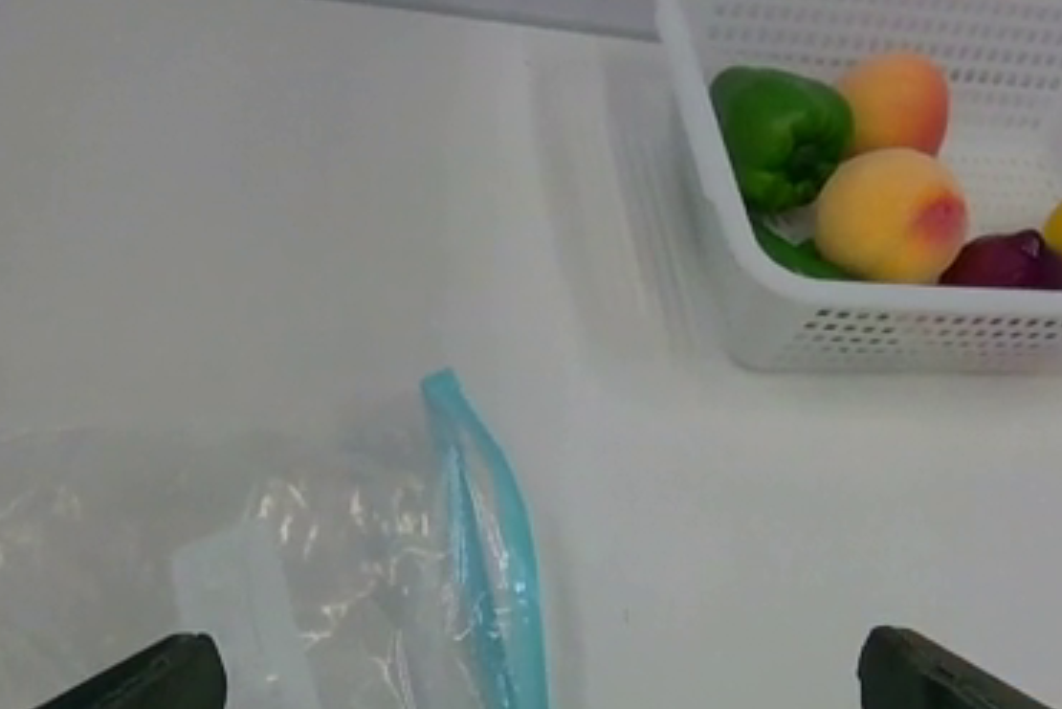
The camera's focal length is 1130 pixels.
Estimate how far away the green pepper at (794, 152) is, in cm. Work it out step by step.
Actual size ≈ 7.4 cm
Edge pixels: (771, 71), (809, 201)
Size in pixels = sqrt((809 - 771)^2 + (201 - 71)^2) = 135 px
Depth = focal length * actual size / size in pixels = 1130 * 7.4 / 135 = 61.9 cm
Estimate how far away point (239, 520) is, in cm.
51.0
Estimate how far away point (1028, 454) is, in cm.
61.5
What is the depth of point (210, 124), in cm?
63.5
